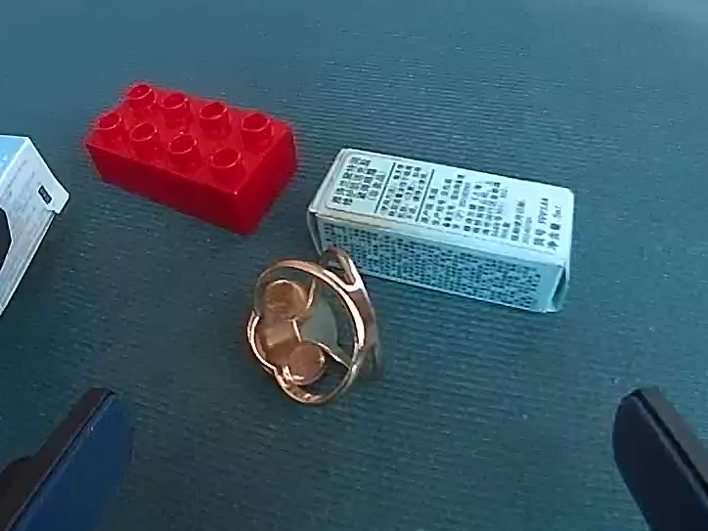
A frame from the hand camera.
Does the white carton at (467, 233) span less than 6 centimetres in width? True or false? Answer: True.
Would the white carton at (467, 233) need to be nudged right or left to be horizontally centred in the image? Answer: Left.
